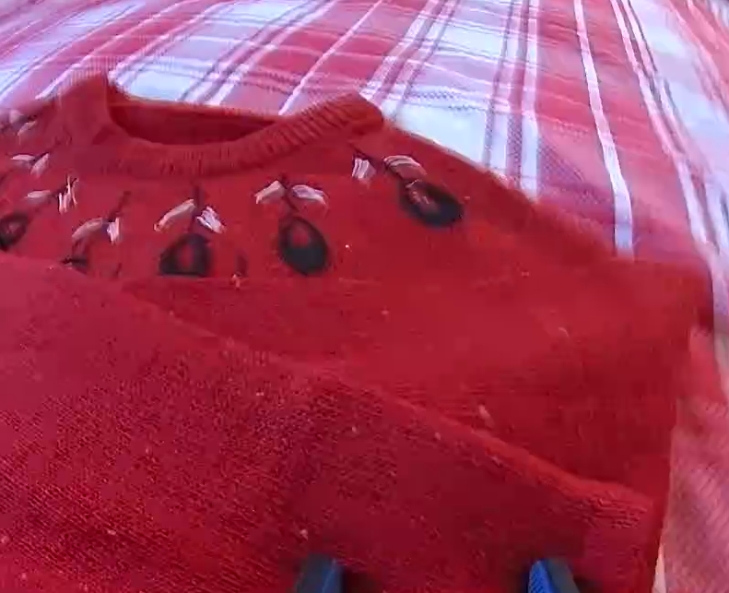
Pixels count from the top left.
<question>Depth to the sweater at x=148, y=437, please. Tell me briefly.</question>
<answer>The depth of the sweater at x=148, y=437 is 0.128 m.</answer>
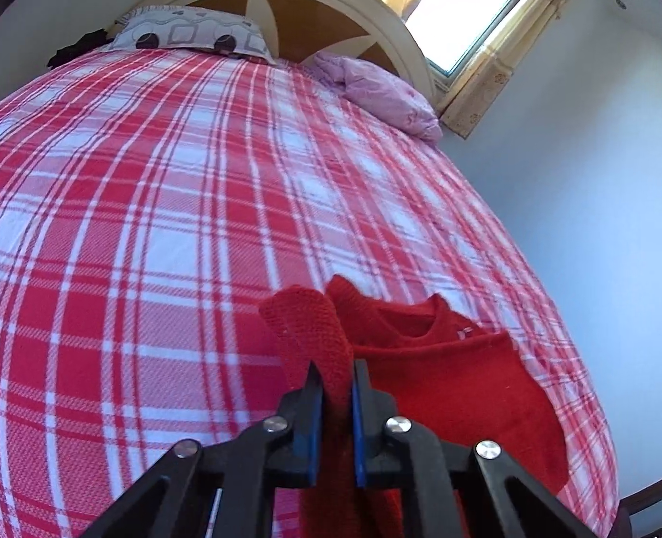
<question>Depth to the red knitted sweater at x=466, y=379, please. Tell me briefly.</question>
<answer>The depth of the red knitted sweater at x=466, y=379 is 0.254 m.</answer>
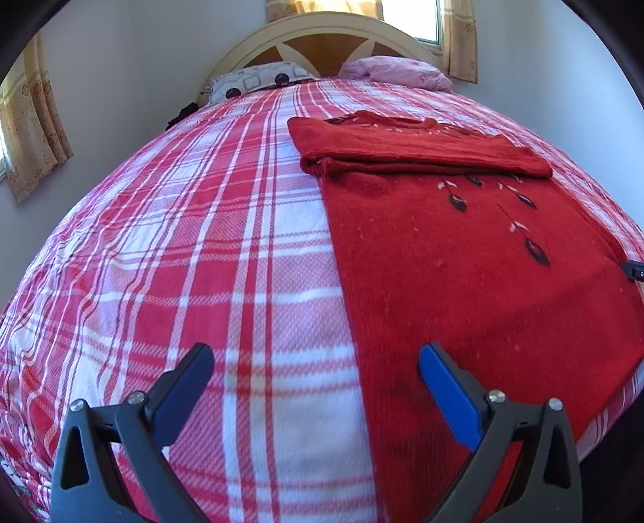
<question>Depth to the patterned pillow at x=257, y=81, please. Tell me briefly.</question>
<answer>The depth of the patterned pillow at x=257, y=81 is 0.973 m.</answer>
